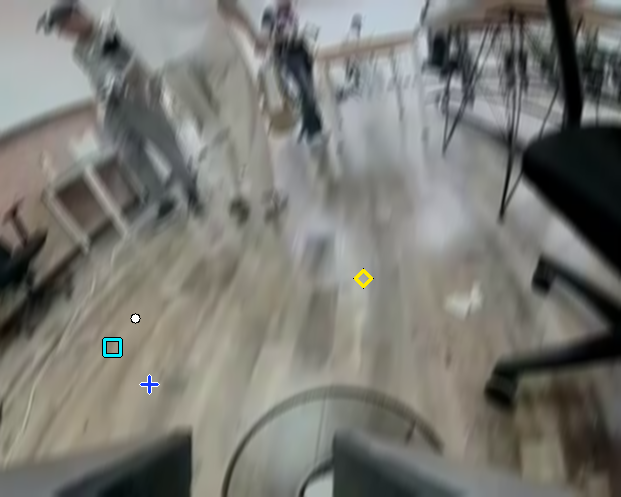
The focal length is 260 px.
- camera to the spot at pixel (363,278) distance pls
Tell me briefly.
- That's 32.6 in.
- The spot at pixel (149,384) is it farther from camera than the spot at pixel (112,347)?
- No.
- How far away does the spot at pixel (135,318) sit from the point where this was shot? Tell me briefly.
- 36.9 in or so.
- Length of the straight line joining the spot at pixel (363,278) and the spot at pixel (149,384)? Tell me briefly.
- Just about 29.7 in.
